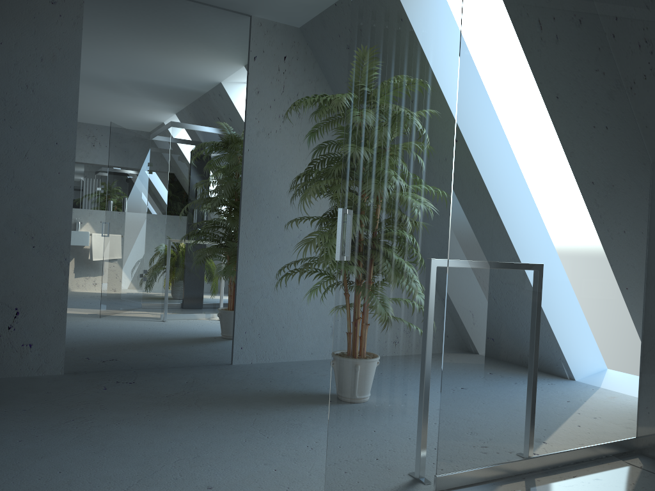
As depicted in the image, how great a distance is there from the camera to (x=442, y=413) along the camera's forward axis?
152 centimetres

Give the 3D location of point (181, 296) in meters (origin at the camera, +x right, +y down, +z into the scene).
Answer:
(-1.00, 0.35, 3.88)

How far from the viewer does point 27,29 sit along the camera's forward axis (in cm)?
337

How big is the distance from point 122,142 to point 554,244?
3.01 meters

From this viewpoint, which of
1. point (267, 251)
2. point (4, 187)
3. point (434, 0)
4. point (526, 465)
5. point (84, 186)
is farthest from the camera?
point (267, 251)

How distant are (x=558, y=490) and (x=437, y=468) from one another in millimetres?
299

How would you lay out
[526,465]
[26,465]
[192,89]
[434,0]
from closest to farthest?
[526,465]
[434,0]
[26,465]
[192,89]

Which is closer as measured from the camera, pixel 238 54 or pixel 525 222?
pixel 525 222

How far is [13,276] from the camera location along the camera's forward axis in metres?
3.37

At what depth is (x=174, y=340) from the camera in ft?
12.7

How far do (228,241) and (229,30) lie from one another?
149 centimetres

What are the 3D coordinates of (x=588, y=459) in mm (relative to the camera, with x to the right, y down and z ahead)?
(627, 515, 1361)

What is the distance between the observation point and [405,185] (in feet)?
5.18

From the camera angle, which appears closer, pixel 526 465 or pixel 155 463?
pixel 526 465

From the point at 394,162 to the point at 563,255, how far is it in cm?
51

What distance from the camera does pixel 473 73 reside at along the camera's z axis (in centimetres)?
150

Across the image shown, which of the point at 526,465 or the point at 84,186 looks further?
the point at 84,186

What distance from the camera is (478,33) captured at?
1499 mm

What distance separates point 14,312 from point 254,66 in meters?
2.26

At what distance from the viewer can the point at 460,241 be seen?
4.94ft

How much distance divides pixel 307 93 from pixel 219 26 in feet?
2.58

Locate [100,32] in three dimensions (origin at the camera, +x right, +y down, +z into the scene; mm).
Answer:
(-1432, -1347, 3582)

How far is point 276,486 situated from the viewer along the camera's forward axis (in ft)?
6.79
